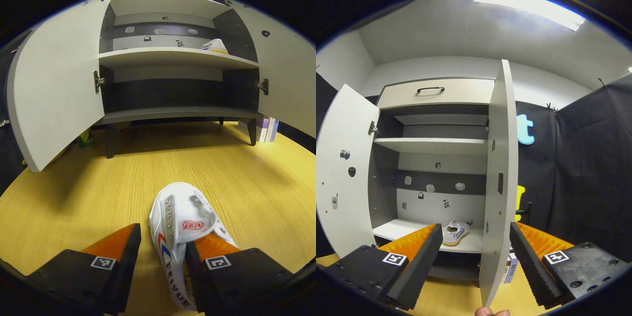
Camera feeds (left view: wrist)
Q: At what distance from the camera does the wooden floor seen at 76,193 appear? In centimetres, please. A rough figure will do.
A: About 26 centimetres.
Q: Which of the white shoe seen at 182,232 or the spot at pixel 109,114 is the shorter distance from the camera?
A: The white shoe seen at 182,232 is nearer.
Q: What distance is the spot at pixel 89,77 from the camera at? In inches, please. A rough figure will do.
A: 8 inches or so.
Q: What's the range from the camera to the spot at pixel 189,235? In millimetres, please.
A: Depth: 116 millimetres.
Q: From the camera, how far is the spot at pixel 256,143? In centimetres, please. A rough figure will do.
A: About 41 centimetres.
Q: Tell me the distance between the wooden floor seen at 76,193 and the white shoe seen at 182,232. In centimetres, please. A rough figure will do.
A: 25 centimetres or so.
